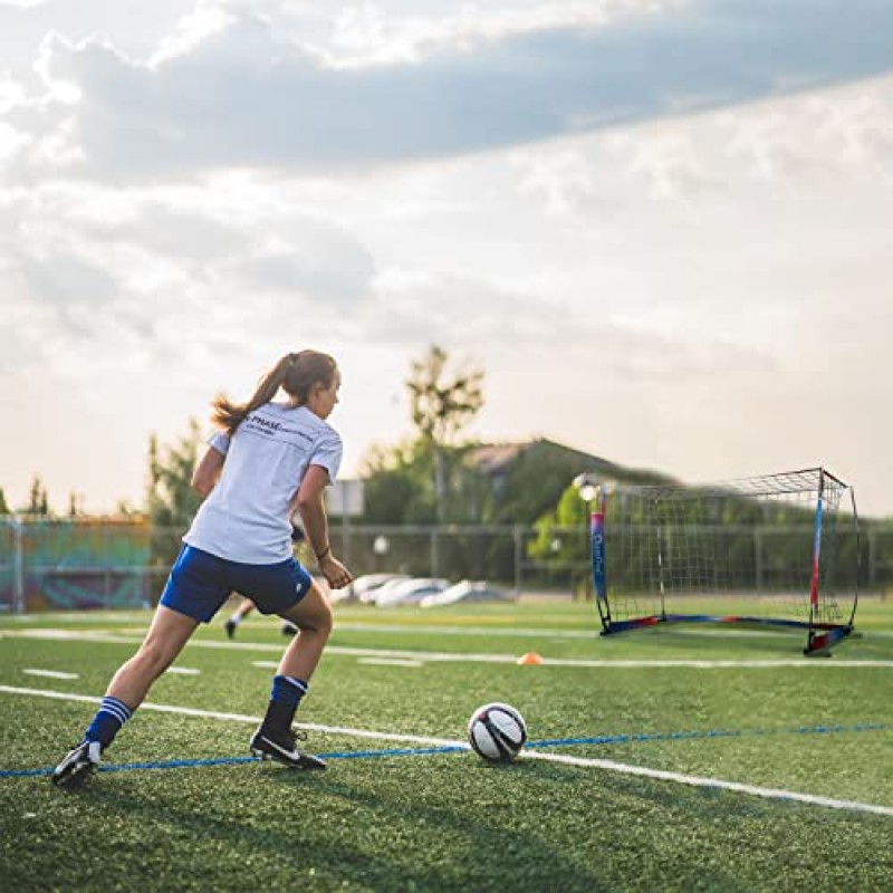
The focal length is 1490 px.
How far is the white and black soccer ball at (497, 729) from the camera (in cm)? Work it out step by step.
Endpoints: (497, 702), (497, 763)
Real size ≈ 27.2 cm
Apparent size = 763 - 702 = 61 px
Depth = focal length × real size / apparent size = 1490 × 27.2 / 61 = 664.4 cm
